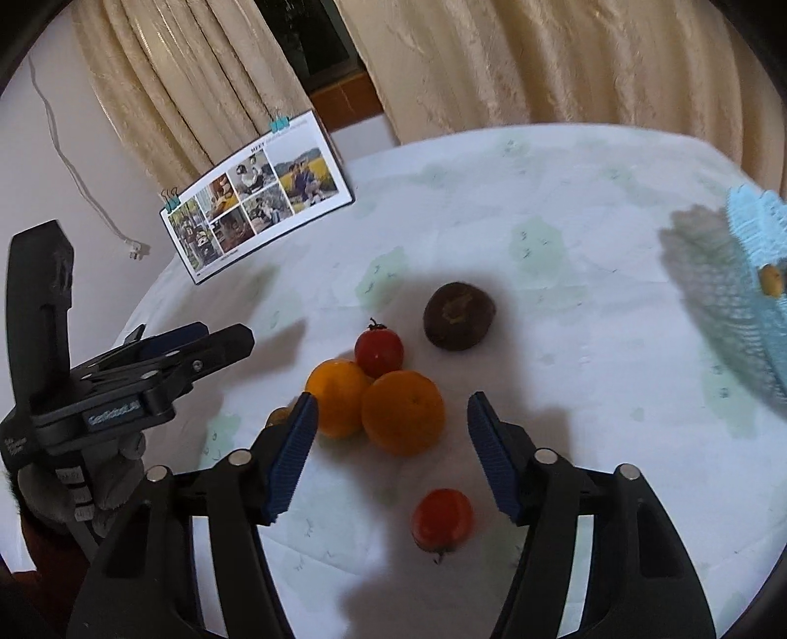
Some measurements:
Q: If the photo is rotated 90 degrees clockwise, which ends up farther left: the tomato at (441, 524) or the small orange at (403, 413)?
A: the tomato
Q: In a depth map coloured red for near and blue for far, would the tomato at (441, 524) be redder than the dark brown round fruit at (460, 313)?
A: yes
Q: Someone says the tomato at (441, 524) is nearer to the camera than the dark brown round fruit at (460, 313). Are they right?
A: yes
